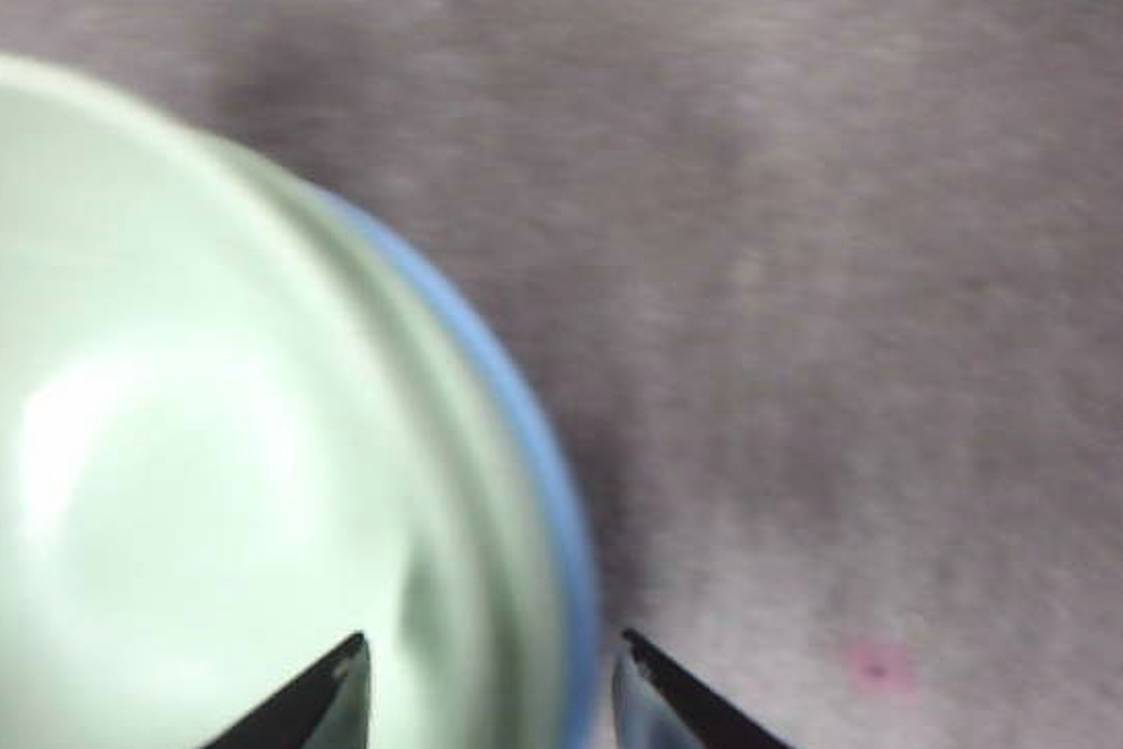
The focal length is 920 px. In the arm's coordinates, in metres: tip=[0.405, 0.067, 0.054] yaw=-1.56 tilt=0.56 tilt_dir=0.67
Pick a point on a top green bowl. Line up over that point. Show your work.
Top green bowl: at (87, 461)
Spot straight below the gripper: (494, 655)
Offset right in the picture ≈ -0.089 m
Offset up in the picture ≈ 0.030 m
Picture right, in the arm's axes = (cos(yaw), sin(yaw)) = (cos(-1.56), sin(-1.56)) = (0.011, -1.000)
Picture up, in the arm's axes = (-sin(yaw), cos(yaw)) = (1.000, 0.011)
Move = offset right · picture right + offset up · picture up = -0.089 · (0.011, -1.000) + 0.030 · (1.000, 0.011) = (0.029, 0.089) m
Target = tip + move = (0.405, 0.067) + (0.029, 0.089) = (0.434, 0.156) m
Distance to move = √(0.029² + 0.089²) = 0.094 m
Lined up before the move (within 0.02 m)? 0.094 ≥ 0.02, so no
